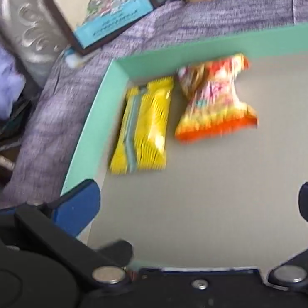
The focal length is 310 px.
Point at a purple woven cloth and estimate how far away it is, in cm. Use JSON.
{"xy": [148, 34], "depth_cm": 48.7}
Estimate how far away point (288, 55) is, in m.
0.328
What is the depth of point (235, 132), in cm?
31.5
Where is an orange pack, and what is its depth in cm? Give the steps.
Pixel: (214, 102)
Edges: (203, 62), (220, 135)
Apparent size = √((220 - 203)² + (135 - 62)²) = 75 px
True size ≈ 7.7 cm
Depth = focal length × true size / apparent size = 310 × 7.7 / 75 = 31.8 cm
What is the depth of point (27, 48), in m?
0.526
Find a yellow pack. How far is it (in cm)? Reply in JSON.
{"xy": [145, 130], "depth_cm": 33.7}
